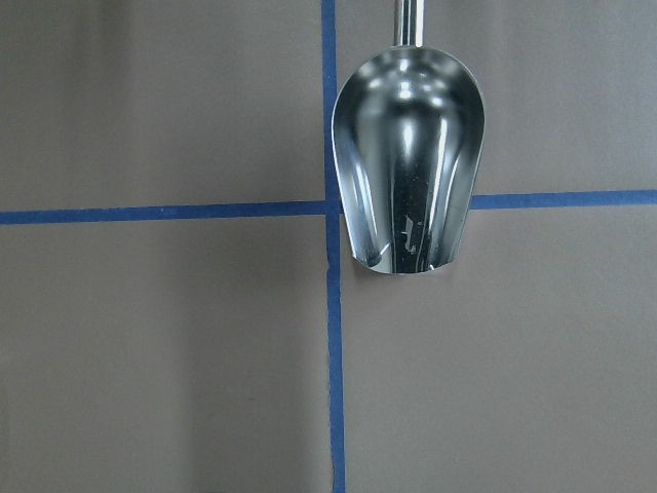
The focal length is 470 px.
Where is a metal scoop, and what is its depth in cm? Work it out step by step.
Location: (408, 175)
Opposite edges: (332, 137), (482, 137)
Apparent span = 482 - 332 = 150 px
Real span ≈ 9.6 cm
Depth = focal length * real span / apparent span = 470 * 9.6 / 150 = 30.1 cm
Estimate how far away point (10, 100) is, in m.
0.361
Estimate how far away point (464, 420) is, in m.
0.338
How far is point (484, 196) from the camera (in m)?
0.338
